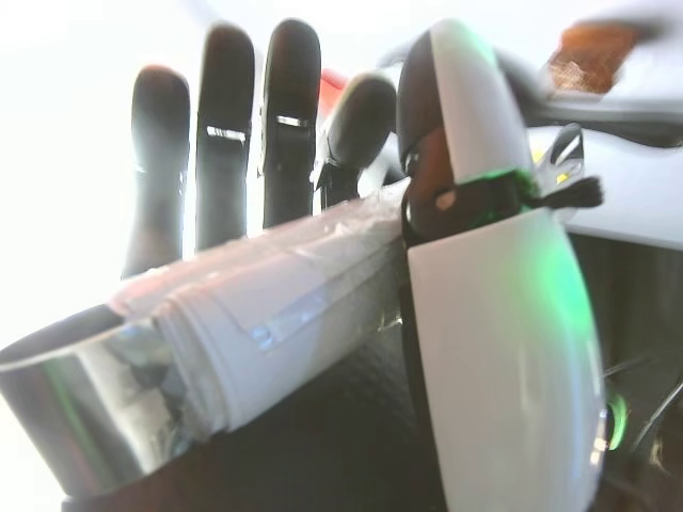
Q: Relative to the camera, is the surface at column 539, row 104 nearer than the surface at column 622, row 82? Reply YES or NO.
A: NO
Q: Estimate the distance from the camera to the surface at column 387, row 58. Measure in millimeters.
A: approx. 269 millimetres
Q: farther from camera: the surface at column 550, row 80 than the surface at column 601, row 62? Reply YES or NO.
A: YES
Q: What is the depth value of the surface at column 403, row 46 (millimeters)?
A: approx. 250 millimetres
